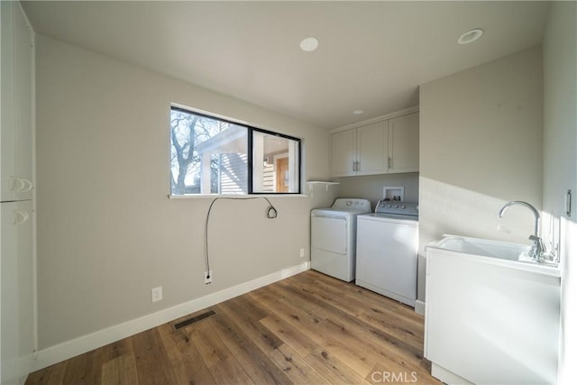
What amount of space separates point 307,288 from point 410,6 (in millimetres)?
2787

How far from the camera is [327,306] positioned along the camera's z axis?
2.21 metres

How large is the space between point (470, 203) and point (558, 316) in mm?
1014

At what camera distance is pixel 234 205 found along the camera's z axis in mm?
2412

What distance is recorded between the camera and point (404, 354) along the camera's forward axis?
5.05 feet

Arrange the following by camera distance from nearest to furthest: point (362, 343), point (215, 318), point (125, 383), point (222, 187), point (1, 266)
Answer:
point (1, 266), point (125, 383), point (362, 343), point (215, 318), point (222, 187)

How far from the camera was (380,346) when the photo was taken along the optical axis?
5.32 ft

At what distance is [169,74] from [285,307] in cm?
262

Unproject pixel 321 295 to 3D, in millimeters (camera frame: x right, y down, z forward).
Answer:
(398, 1242, 2439)

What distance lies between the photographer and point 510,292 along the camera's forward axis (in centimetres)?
111

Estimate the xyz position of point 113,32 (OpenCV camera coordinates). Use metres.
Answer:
(-1.23, -1.12, 1.42)

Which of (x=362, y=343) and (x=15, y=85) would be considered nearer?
(x=15, y=85)

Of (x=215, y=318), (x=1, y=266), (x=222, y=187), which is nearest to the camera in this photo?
(x=1, y=266)

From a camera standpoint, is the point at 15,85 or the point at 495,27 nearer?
the point at 15,85

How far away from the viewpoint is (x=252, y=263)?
2.58 m

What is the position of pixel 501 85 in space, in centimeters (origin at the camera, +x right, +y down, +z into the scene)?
(177, -89, 168)

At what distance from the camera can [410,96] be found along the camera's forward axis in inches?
92.0

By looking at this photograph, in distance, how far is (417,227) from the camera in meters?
2.18

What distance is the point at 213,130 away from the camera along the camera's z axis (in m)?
2.34

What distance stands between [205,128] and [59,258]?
1.61 m

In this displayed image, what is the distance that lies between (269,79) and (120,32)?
3.79 ft

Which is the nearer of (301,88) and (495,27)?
(495,27)

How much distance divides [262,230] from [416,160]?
2173 mm
